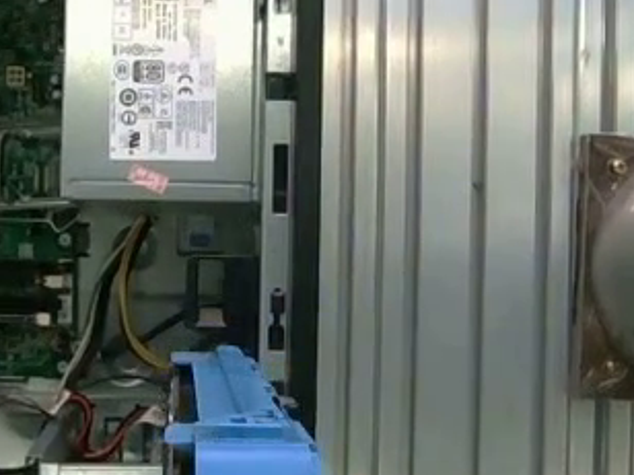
(1) depth of pixel 482,338
I need it in millimetres. Reply in plain English.
Solution: I'd estimate 514 mm.
(2) Give me the range from the camera to pixel 254,286. I need it in millimetres. Reply in plain English.
Solution: Pixel 254,286 sits about 325 mm away.
(3) Guess how far pixel 215,342 is from the lens. I need it in millimetres. Reply in plain English.
Solution: 470 mm or so.
(4) how far is pixel 482,338 from pixel 383,251 in real life
I need it in millimetres. Reply in plain English.
Solution: Around 80 mm.
(5) Which of these is closer to the viewer: pixel 143,75 or pixel 453,393? Reply in plain English.
Solution: Pixel 143,75 is in front.
